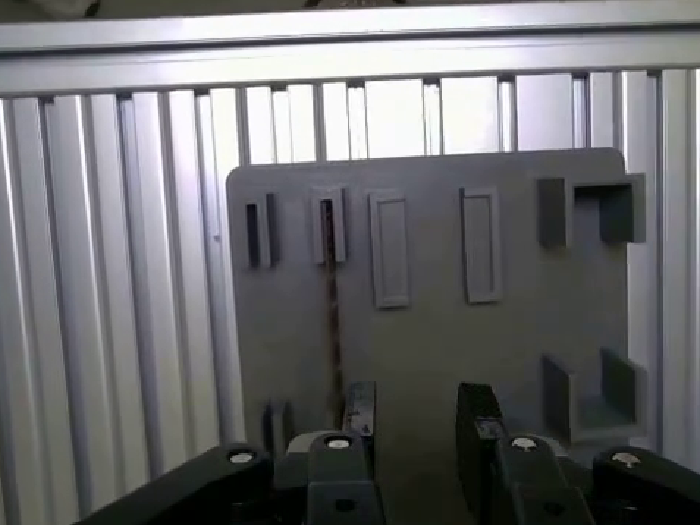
Question: How far is the ram seen at (330, 314) from me, looking through this camera?
A: 614 mm B: 302 mm
Answer: B

Question: I want to know how far the tray seen at (533, 314) is from the camera.
A: 302 mm B: 92 mm C: 547 mm D: 167 mm
Answer: A

Question: dist the tray seen at (533, 314) to point (110, 142)?
A: 160 mm B: 237 mm
Answer: B

